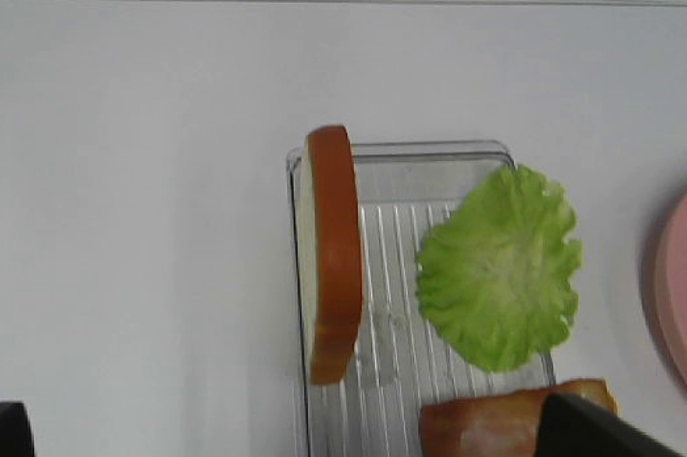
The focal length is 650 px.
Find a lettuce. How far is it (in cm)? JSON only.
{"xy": [498, 299], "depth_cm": 37.5}
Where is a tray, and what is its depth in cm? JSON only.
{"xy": [358, 420], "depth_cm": 37.4}
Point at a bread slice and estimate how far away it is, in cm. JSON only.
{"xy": [327, 210], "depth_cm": 27.5}
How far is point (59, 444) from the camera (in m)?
0.362
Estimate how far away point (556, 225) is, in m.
0.330
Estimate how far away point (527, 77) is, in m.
0.460
